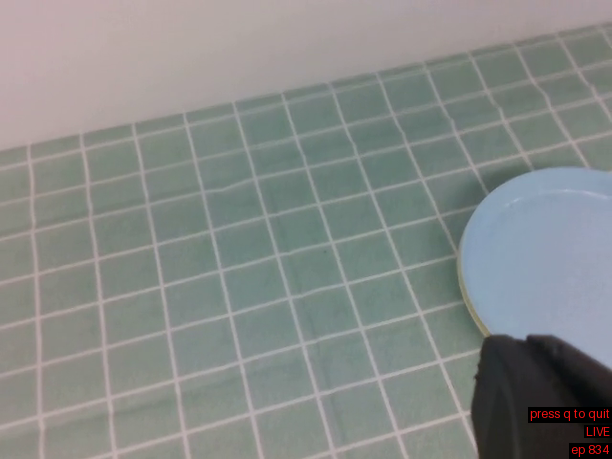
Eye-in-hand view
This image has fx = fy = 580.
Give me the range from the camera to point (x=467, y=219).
21.1 in

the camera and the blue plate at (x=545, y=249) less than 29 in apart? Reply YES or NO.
YES

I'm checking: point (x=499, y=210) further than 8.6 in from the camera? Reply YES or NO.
YES

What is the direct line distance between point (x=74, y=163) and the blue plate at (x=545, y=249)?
17.8 in

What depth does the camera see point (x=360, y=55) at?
24.1 in

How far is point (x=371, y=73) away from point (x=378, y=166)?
5.2 in

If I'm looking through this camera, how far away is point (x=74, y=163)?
22.9 in

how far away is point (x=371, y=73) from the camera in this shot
25.4 in

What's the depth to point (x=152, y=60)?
21.7 in

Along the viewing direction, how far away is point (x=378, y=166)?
22.6 in

